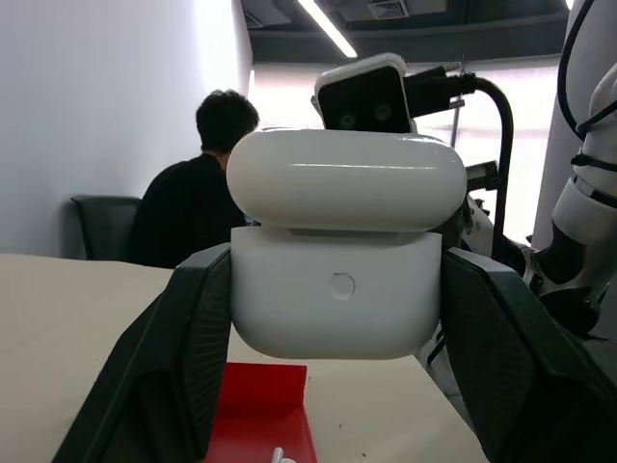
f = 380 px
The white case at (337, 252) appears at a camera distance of 9 centimeters.
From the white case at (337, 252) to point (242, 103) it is 103 centimeters.
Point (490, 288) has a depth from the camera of 7 centimeters.
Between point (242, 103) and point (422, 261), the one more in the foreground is point (422, 261).
